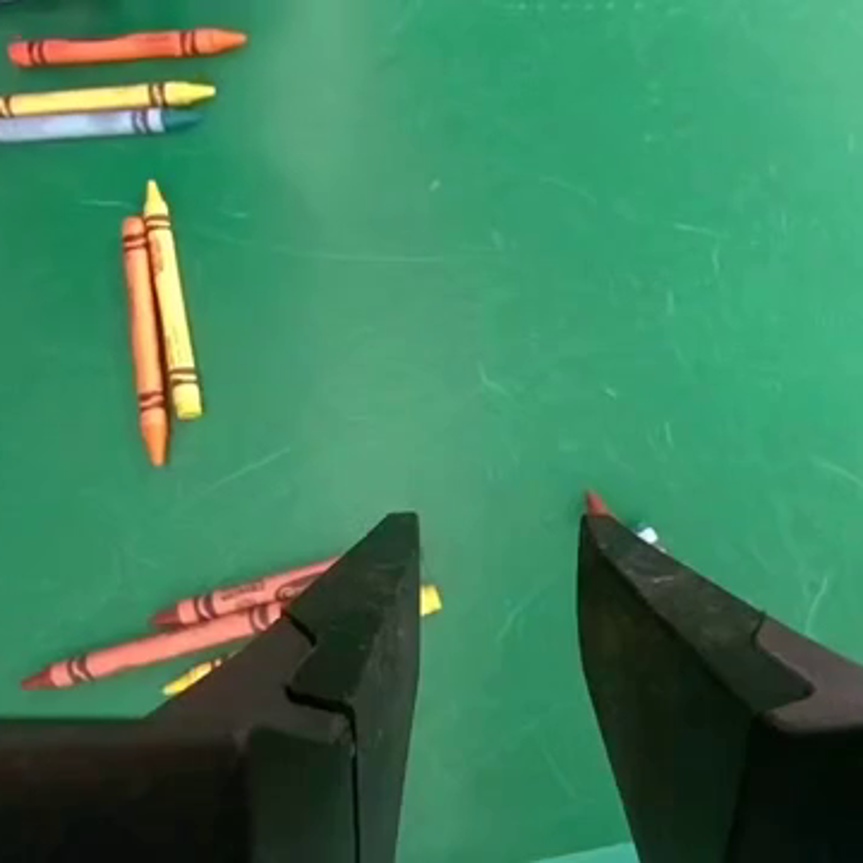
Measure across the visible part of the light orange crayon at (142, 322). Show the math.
Actual size: about 9.4 cm
Endpoints: (130, 216), (159, 467)
Size in pixels = sqrt((159 - 130)^2 + (467 - 216)^2) = 253 px
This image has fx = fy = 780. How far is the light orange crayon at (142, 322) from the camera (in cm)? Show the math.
Depth = focal length * actual size / size in pixels = 780 * 9.4 / 253 = 29.0 cm
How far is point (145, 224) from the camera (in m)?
0.285
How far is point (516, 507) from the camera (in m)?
0.258
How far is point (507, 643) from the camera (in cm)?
24.8
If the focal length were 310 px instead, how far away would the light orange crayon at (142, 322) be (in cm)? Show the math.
Depth = focal length * actual size / size in pixels = 310 * 9.4 / 253 = 11.5 cm
